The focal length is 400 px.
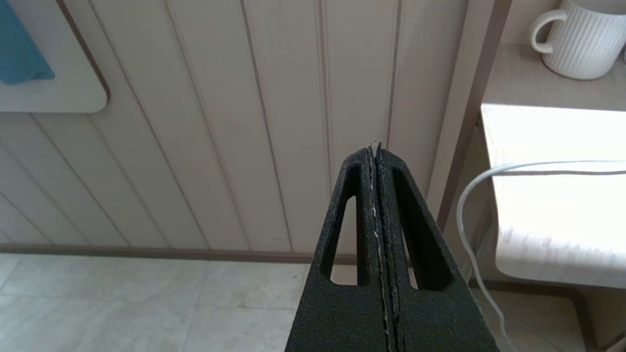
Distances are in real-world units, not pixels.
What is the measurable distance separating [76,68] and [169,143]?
0.198m

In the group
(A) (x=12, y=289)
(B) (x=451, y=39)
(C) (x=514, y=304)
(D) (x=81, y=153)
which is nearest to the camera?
(B) (x=451, y=39)

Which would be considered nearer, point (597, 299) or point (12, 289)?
point (597, 299)

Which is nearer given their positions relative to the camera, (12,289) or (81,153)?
(81,153)

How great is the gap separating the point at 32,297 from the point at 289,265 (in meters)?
0.686

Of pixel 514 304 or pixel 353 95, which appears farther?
pixel 514 304

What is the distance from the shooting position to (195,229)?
1.014 metres

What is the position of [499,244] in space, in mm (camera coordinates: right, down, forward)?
(175, 64, 366)

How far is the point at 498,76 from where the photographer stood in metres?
0.498

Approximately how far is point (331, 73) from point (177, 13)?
0.794ft

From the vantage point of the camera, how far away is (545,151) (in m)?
0.410

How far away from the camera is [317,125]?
2.398 feet

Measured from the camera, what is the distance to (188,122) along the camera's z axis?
2.459 ft

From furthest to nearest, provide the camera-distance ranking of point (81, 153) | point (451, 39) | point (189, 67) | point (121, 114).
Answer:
point (81, 153), point (121, 114), point (189, 67), point (451, 39)

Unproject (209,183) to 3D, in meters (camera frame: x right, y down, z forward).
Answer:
(-0.221, 0.015, 0.876)

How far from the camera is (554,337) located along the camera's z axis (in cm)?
91.7

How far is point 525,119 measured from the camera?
0.444m

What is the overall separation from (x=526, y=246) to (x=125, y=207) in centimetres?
87.9

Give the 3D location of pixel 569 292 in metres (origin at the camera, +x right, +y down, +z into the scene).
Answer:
(0.655, 0.297, 0.981)

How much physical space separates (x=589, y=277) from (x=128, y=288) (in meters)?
1.049

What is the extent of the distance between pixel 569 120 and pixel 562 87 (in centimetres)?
6.3

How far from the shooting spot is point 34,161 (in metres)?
0.870

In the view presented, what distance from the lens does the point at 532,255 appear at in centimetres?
35.7
